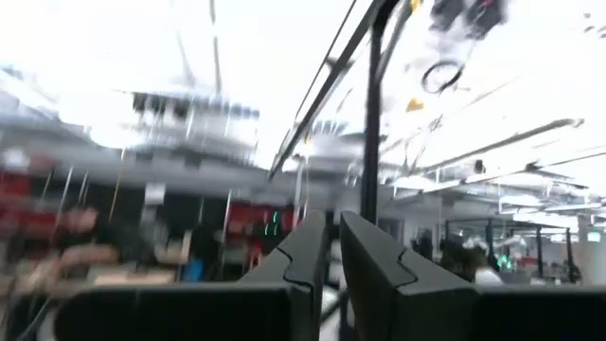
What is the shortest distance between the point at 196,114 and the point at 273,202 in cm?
159.6

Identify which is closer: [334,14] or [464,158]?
[334,14]

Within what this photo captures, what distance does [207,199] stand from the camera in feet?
13.69

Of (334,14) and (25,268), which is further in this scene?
(334,14)

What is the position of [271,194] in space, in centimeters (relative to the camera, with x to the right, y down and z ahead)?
(-49.3, 30.6, 443.7)

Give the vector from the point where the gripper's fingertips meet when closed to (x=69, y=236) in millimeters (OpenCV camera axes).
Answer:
(-1662, 421, 2015)

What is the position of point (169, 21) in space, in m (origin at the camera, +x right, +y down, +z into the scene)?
(-1.133, -1.272, 2.542)

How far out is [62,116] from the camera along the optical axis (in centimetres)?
376.5

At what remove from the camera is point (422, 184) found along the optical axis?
14.567 ft

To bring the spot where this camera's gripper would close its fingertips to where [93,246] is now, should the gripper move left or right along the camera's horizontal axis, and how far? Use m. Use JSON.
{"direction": "left", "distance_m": 1.460}

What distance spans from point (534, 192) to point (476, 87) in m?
2.52

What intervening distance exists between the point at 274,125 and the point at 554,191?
4125 millimetres

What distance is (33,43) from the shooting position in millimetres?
2820

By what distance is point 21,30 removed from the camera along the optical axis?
106.66 inches

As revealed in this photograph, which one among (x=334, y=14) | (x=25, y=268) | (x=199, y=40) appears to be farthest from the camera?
(x=199, y=40)

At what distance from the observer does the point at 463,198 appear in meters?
4.45

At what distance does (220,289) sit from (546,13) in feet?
9.95

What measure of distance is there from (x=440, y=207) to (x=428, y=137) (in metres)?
1.21

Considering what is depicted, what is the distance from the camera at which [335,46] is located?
256.8 cm

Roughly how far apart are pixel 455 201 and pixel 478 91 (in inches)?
76.86

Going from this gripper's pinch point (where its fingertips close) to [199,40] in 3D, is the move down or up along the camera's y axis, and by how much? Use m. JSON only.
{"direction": "up", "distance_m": 1.207}

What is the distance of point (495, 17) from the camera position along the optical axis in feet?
7.45

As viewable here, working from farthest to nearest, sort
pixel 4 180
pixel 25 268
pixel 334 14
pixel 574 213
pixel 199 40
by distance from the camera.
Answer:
1. pixel 574 213
2. pixel 4 180
3. pixel 199 40
4. pixel 334 14
5. pixel 25 268

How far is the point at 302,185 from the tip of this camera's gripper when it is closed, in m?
4.42

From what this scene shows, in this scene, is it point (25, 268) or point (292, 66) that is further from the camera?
point (292, 66)

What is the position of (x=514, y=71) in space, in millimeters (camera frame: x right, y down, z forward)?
(1871, -912, 2716)

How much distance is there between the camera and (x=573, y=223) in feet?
13.62
